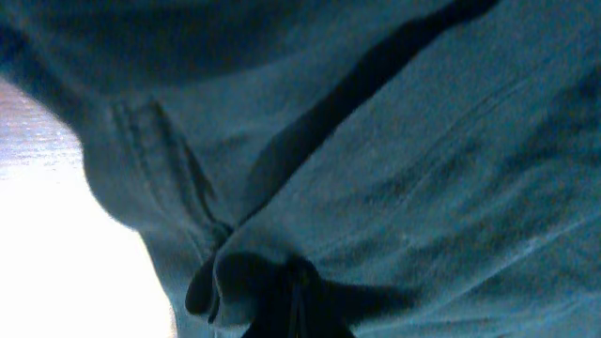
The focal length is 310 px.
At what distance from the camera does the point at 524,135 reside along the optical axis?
90 mm

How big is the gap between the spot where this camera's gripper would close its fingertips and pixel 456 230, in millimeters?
55

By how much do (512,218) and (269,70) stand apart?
92 mm

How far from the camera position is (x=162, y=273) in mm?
94

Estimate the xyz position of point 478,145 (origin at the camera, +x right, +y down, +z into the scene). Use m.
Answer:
(0.052, -0.007, 0.089)

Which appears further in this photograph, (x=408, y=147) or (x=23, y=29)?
(x=408, y=147)

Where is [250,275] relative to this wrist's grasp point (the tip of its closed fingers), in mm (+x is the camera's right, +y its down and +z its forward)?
(-15, 0, 0)

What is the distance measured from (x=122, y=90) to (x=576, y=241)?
156mm

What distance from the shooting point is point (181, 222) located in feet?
0.280

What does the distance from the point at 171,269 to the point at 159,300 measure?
1.6cm

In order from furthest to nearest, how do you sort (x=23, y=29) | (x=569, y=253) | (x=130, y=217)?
(x=569, y=253) → (x=130, y=217) → (x=23, y=29)

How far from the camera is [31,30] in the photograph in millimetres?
62

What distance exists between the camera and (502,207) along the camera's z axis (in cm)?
9.9

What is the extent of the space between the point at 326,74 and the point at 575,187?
9.0 centimetres

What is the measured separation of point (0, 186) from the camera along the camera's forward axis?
7.5 cm

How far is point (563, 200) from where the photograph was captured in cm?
9.9

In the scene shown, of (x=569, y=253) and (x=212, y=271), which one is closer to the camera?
(x=212, y=271)

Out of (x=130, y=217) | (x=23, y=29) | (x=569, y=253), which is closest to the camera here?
(x=23, y=29)

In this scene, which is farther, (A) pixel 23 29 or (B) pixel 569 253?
(B) pixel 569 253

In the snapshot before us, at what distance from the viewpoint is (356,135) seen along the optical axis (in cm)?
8.1

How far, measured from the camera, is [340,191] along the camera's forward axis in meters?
0.087

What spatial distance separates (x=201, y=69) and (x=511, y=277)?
13.2 cm

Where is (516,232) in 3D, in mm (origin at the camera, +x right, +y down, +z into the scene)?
(73, 21, 102)

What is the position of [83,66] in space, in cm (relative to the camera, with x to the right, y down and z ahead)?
(-4.8, -2.3, 6.6)

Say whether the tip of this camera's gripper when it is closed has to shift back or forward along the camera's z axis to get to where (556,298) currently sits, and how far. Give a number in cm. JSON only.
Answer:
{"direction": "forward", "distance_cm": 2.2}

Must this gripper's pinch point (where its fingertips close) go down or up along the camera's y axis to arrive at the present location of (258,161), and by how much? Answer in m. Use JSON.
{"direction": "up", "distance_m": 0.036}

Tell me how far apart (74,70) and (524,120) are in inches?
4.61
